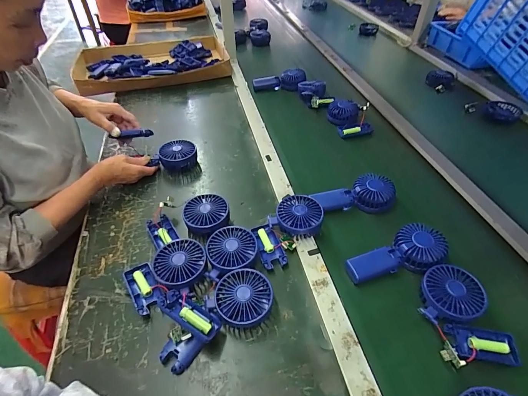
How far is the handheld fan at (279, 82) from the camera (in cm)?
102.6
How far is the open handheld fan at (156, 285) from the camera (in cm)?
49.6
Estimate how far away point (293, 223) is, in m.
0.54
